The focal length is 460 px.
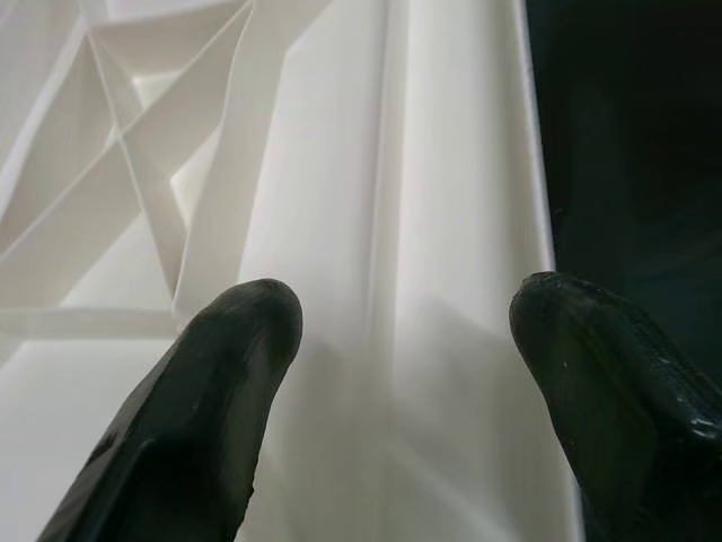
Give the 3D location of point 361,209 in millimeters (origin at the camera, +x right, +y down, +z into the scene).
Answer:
(-3, -21, 168)

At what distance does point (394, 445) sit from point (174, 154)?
0.475 ft

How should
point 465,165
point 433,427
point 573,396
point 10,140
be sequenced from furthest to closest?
point 10,140 > point 465,165 > point 433,427 > point 573,396

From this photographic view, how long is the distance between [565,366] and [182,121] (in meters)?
0.173

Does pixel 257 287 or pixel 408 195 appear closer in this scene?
pixel 257 287

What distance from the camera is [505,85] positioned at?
0.174 metres

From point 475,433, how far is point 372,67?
154 mm

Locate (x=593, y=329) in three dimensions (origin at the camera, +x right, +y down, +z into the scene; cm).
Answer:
(3.4, 1.0, 7.0)

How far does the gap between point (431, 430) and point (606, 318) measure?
2.83 inches

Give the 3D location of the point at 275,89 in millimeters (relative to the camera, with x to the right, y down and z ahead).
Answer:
(-42, -79, 206)

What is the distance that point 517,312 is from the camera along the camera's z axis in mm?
97

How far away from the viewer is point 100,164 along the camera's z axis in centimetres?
17.0

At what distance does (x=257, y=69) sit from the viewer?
19.4 centimetres

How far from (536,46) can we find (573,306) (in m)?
0.149

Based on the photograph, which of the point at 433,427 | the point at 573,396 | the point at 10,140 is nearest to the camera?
the point at 573,396

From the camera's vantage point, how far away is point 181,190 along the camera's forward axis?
0.189 metres

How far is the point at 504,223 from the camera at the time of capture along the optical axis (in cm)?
15.1

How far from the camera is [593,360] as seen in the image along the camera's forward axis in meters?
0.069

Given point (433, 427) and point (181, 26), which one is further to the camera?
point (181, 26)

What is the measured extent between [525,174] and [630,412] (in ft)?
0.358

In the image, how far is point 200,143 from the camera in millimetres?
195

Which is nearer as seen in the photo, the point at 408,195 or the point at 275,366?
the point at 275,366

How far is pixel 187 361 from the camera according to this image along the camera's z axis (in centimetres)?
6.5
